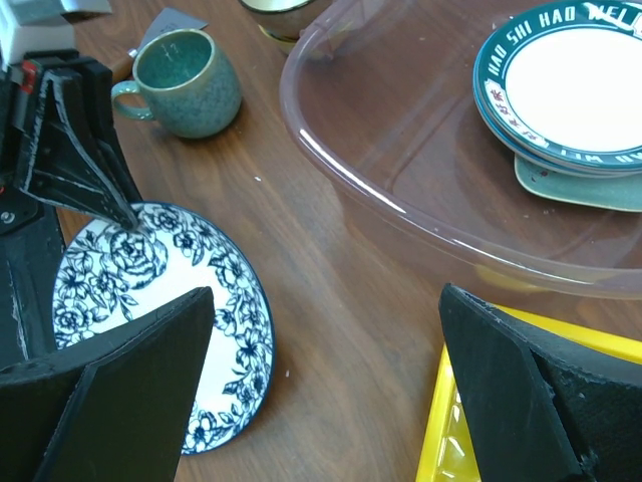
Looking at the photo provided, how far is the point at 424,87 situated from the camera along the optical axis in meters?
0.460

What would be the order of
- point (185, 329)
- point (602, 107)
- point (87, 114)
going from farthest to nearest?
point (602, 107) > point (87, 114) > point (185, 329)

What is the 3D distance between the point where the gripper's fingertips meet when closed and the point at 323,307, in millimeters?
229

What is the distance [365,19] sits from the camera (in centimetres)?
30.8

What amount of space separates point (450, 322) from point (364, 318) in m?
0.232

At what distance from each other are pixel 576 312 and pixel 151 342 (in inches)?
13.96

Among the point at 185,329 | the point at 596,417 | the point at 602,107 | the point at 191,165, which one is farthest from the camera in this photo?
the point at 191,165

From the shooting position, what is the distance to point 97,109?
0.964ft

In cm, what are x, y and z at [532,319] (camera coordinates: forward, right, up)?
(28.4, 14.7, -5.3)

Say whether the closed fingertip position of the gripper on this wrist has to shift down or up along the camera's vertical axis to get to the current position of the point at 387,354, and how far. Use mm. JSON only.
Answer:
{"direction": "down", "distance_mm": 78}

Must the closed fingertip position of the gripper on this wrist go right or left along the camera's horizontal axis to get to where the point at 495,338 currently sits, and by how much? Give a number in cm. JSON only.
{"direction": "right", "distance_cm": 4.4}

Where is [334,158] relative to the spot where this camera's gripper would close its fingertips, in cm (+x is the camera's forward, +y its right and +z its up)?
(9.7, 0.5, 7.3)

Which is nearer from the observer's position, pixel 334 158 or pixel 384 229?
pixel 334 158

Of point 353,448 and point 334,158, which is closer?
point 334,158

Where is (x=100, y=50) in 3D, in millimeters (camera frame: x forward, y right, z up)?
(575, -337, 290)

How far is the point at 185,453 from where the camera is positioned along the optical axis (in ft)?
1.081

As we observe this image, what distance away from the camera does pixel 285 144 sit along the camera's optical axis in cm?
45.7

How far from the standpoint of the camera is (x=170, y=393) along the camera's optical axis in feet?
0.358

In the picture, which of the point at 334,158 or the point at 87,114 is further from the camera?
the point at 87,114

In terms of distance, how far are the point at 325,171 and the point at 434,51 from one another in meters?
0.330

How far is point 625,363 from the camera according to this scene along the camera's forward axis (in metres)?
0.075

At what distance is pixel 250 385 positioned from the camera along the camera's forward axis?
314mm

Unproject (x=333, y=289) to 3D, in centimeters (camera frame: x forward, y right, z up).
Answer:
(38.0, 0.4, -4.1)

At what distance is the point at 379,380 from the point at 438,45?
0.401 meters

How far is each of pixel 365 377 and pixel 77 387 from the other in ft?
0.982

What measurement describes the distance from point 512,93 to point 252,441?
391 millimetres

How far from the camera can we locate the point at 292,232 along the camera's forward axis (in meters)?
0.411
